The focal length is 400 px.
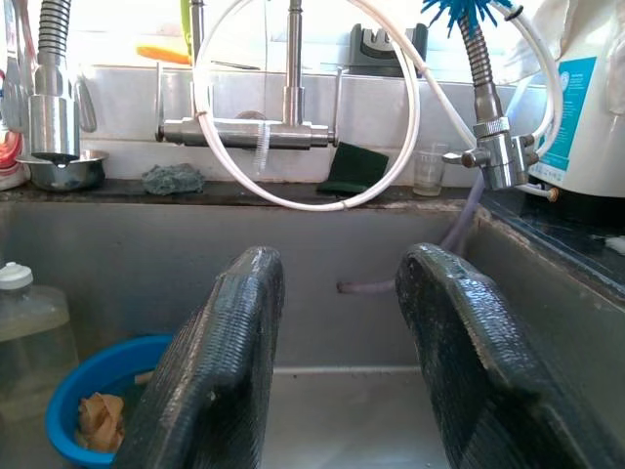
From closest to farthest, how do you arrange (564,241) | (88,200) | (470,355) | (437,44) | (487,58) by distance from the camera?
(470,355) < (487,58) < (564,241) < (88,200) < (437,44)

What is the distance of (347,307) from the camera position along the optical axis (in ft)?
1.50

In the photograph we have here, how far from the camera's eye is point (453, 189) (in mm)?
468

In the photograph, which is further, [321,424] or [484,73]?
[321,424]

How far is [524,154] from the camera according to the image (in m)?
0.30

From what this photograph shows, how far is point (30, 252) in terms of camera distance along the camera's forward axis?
407 millimetres

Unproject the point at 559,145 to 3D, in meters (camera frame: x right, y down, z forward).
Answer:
(0.243, -0.088, 0.386)

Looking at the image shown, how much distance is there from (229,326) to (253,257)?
0.03 meters

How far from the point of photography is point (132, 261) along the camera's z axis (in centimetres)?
42.0

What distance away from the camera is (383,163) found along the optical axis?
0.45 m

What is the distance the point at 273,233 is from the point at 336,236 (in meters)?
0.07

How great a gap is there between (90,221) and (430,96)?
397mm

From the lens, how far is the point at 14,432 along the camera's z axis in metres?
0.38

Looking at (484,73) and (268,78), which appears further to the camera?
(268,78)

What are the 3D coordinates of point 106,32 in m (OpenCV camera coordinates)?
(-0.246, -0.239, 0.461)

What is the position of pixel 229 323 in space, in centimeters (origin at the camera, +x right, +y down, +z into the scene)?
(-1.4, 1.5, 6.4)

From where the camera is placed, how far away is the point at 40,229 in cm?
40.0

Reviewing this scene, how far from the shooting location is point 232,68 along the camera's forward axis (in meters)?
0.43

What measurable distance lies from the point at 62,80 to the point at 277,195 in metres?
0.23

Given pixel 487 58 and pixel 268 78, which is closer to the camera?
pixel 487 58

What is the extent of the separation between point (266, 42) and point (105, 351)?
1.244 ft

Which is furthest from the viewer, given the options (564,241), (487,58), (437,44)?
(437,44)

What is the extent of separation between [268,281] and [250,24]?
0.41 metres
